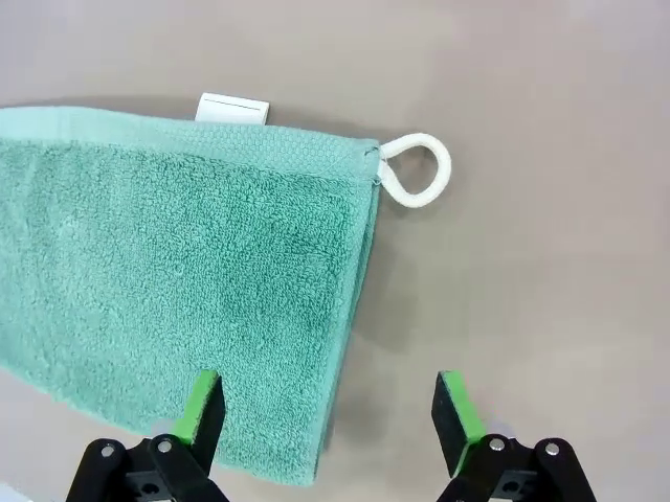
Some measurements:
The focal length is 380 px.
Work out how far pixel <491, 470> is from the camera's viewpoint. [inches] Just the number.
3.0
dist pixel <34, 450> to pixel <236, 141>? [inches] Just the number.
13.5
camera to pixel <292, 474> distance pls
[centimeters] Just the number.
17.4
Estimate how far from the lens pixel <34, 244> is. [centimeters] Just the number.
17.2
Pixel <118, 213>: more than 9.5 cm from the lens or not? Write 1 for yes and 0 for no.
1
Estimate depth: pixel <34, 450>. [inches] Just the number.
9.3
